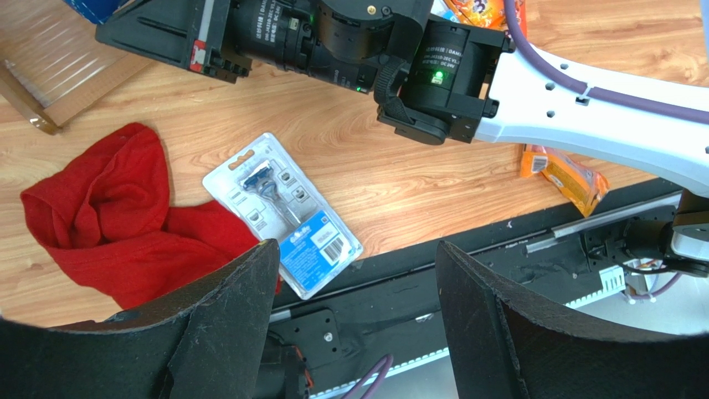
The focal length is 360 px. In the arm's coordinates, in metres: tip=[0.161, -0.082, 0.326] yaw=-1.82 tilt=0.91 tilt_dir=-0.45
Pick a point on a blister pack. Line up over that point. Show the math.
Blister pack: pixel (259, 184)
Where the gripper would land: (299, 219)
Error right in the image ≈ -0.049 m
Error up in the image ≈ 0.042 m
Image right, in the arm's axes = (cos(yaw), sin(yaw)) = (cos(-1.82), sin(-1.82)) = (-0.247, -0.969)
Image up, in the arm's axes = (-sin(yaw), cos(yaw)) = (0.969, -0.247)
Move = error right × image right + error up × image up = -0.049 × (-0.247, -0.969) + 0.042 × (0.969, -0.247) = (0.053, 0.037) m
New position = tip + move = (0.161, -0.082) + (0.053, 0.037) = (0.214, -0.045) m
Length of the move = √(0.053² + 0.037²) = 0.065 m
Already lined up (within 0.02 m)? 0.065 ≥ 0.02, so no
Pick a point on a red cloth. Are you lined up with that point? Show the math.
Red cloth: pixel (131, 245)
Where the gripper would land: (299, 219)
Error right in the image ≈ -0.173 m
Error up in the image ≈ -0.025 m
Image right, in the arm's axes = (cos(yaw), sin(yaw)) = (cos(-1.82), sin(-1.82)) = (-0.247, -0.969)
Image up, in the arm's axes = (-sin(yaw), cos(yaw)) = (0.969, -0.247)
Move = error right × image right + error up × image up = -0.173 × (-0.247, -0.969) + (-0.025) × (0.969, -0.247) = (0.019, 0.174) m
New position = tip + move = (0.161, -0.082) + (0.019, 0.174) = (0.180, 0.092) m
Length of the move = √(0.019² + 0.174²) = 0.175 m
Lined up (within 0.02 m)? 0.175 ≥ 0.02, so no
